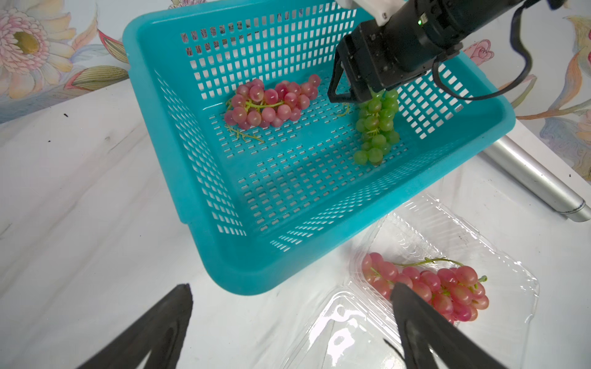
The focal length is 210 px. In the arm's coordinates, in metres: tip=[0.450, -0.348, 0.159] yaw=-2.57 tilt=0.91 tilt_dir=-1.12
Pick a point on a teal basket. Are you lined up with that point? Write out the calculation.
Teal basket: pixel (242, 274)
Where the gripper would land, going straight down: (272, 287)
Gap right in the image ≈ -0.026 m
Gap up in the image ≈ 0.010 m
Image right, in the arm's axes = (cos(yaw), sin(yaw)) = (cos(-2.57), sin(-2.57)) = (-0.841, -0.541)
Image up, in the arm's axes = (-sin(yaw), cos(yaw)) = (0.541, -0.841)
Move = gap right * image right + gap up * image up = -0.026 * (-0.841, -0.541) + 0.010 * (0.541, -0.841) = (0.027, 0.006) m
New position = tip + move = (0.450, -0.348) + (0.027, 0.006) = (0.477, -0.342) m
Length of the move = sqrt(0.027^2 + 0.006^2) = 0.028 m
Lined up (within 0.02 m)? 0.028 >= 0.02, so no
